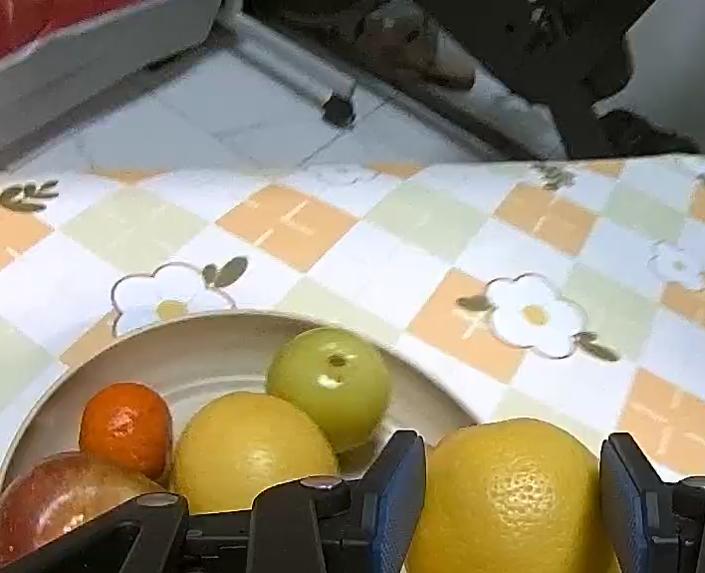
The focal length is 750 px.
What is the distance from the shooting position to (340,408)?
0.881ft

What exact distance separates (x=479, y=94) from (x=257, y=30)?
1.484 ft

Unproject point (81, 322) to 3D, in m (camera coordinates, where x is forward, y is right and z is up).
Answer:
(0.313, -0.121, -0.016)

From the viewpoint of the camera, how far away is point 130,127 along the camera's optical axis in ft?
3.739

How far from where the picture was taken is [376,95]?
132.4 centimetres

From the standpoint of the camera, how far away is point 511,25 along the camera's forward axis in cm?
113.0

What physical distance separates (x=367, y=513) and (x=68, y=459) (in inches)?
5.24

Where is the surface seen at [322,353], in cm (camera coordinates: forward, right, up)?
(27.6, -1.2, -2.4)

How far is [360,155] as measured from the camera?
121.1 cm

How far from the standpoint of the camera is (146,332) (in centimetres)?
28.5

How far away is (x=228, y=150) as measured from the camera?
1.158m

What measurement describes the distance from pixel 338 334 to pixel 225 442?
7.3 cm

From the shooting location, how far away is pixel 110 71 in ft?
3.576

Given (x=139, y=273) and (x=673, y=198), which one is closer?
(x=139, y=273)

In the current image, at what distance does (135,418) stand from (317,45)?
116.5cm

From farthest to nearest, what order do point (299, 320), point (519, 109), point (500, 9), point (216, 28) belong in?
point (519, 109) > point (216, 28) > point (500, 9) > point (299, 320)

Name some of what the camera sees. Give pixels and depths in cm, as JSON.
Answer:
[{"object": "fruit bowl", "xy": [227, 327], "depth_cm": 29.9}, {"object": "big yellow citrus", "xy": [516, 539], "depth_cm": 14.4}, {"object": "checked tablecloth", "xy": [556, 240], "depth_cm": 42.3}]

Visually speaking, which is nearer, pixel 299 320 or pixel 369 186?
pixel 299 320
